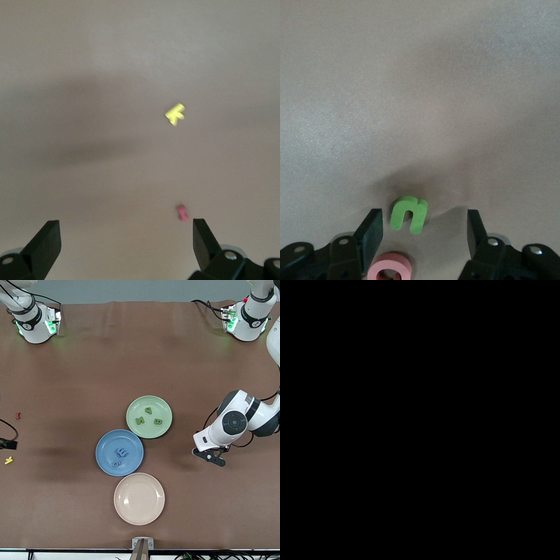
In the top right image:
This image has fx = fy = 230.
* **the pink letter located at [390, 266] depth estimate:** 17 centimetres
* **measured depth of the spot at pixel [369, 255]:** 13 centimetres
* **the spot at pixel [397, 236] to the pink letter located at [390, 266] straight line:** 2 centimetres
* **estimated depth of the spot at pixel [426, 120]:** 15 centimetres
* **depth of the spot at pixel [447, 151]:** 16 centimetres
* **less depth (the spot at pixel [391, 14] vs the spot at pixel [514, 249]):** the spot at pixel [514, 249]
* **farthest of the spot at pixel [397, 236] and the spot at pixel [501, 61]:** the spot at pixel [397, 236]
